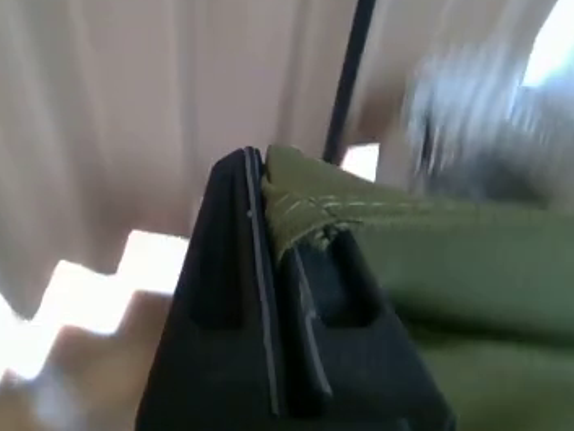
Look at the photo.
distance from camera to pixel (278, 64)	91.0 centimeters
pixel (306, 60) distance from lens	93.9 centimeters
camera-to-pixel (23, 404) distance	93.9 centimeters
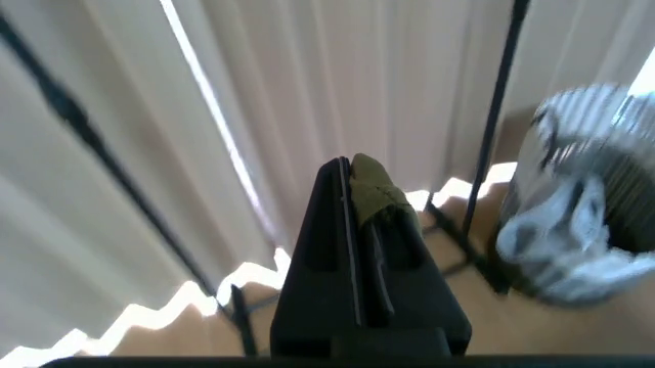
distance from camera to pixel (159, 121)	71.5 centimeters
pixel (164, 326) distance from lens	108.8 centimeters
camera-to-pixel (533, 329) distance	91.0 centimeters
